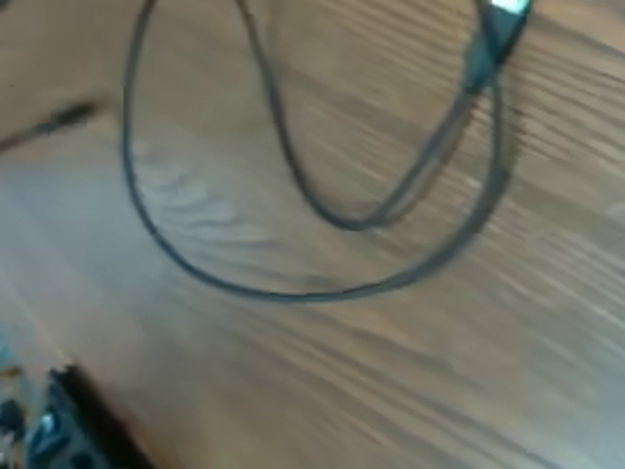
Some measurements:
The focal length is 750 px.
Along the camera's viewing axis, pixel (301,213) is 39.4 cm out.
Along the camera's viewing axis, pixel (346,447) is 38.2 cm out.
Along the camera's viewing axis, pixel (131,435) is 54.4 cm out.
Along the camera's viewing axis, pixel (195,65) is 45.5 cm out.
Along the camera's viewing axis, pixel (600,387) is 27.6 cm out.
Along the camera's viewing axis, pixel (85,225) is 57.5 cm out.
